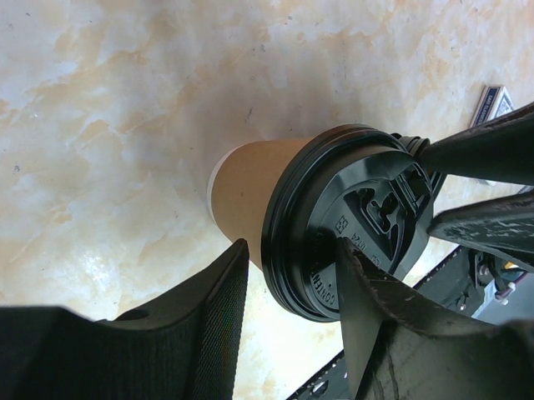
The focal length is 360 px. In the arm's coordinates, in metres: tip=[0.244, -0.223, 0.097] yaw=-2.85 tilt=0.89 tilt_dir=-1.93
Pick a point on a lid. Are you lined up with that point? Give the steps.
Lid: at (352, 187)
Going straight down, the gripper lands at: (291, 246)
Gap right in the image ≈ 0.016 m
Gap up in the image ≈ 0.025 m
Image right, in the arm's axes = (cos(yaw), sin(yaw)) = (cos(-2.85), sin(-2.85)) = (-0.958, -0.287)
Image up, in the arm's axes = (-sin(yaw), cos(yaw)) = (0.287, -0.958)
Move = gap right × image right + gap up × image up = 0.016 × (-0.958, -0.287) + 0.025 × (0.287, -0.958) = (-0.008, -0.029) m
Target = tip + move = (0.244, -0.223) + (-0.008, -0.029) = (0.236, -0.252) m
Distance to move = √((-0.008)² + (-0.029)²) = 0.030 m
Lined up (within 0.02 m)? 0.030 ≥ 0.02, so no
